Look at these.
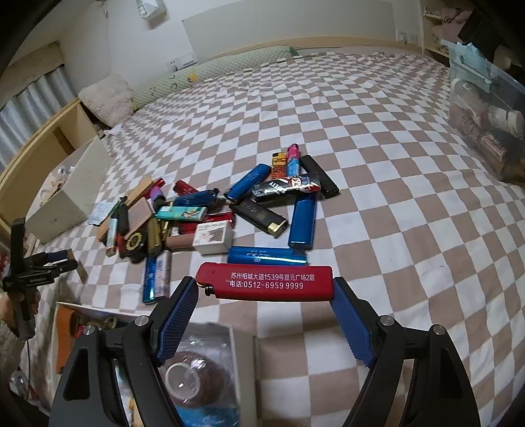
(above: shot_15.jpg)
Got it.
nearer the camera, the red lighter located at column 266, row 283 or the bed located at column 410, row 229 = red lighter
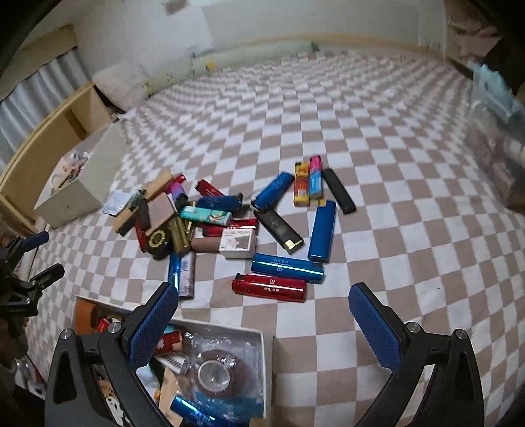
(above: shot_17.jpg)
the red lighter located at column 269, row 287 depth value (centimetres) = 20.8
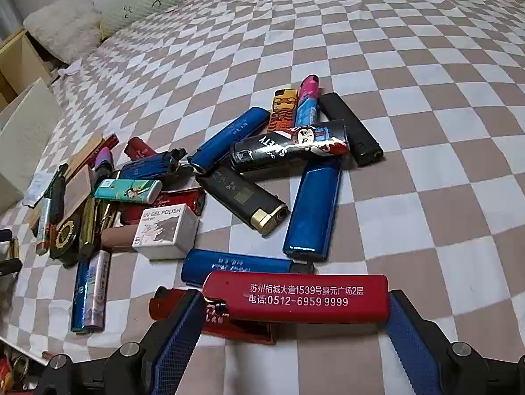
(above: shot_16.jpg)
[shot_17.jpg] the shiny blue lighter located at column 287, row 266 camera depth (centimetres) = 21.6
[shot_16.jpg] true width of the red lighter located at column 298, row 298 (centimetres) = 2.0
